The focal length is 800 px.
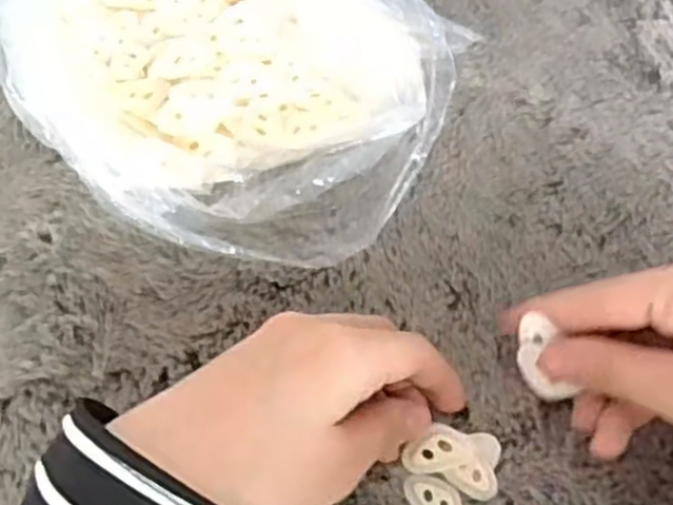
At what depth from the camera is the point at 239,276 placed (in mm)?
339

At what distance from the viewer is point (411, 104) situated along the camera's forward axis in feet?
1.122

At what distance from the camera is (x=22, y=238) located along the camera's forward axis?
33.5cm

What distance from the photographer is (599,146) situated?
37.9 cm

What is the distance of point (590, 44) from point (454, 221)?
0.121 meters

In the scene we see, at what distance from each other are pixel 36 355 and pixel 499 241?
20.2cm

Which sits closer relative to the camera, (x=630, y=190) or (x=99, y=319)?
(x=99, y=319)

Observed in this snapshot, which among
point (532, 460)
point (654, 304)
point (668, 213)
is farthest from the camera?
point (668, 213)

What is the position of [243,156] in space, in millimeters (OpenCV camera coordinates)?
(-39, -40, 324)

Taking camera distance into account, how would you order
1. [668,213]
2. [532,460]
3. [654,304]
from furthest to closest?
1. [668,213]
2. [532,460]
3. [654,304]

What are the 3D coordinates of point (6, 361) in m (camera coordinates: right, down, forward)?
(-0.134, 0.044, 0.315)

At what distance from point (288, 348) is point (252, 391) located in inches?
0.77

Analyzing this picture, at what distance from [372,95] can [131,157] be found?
108 millimetres

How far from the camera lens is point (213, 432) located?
0.236 meters

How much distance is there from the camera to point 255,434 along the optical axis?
242mm

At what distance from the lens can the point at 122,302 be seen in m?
0.329

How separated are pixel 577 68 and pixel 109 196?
23.5 centimetres

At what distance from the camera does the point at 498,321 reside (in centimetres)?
34.2

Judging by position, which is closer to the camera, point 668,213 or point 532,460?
point 532,460

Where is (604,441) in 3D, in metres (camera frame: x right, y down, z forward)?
(0.095, 0.067, 0.304)

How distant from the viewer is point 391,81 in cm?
34.6

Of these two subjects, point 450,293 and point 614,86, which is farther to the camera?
point 614,86

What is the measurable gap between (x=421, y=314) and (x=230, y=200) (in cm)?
9.5
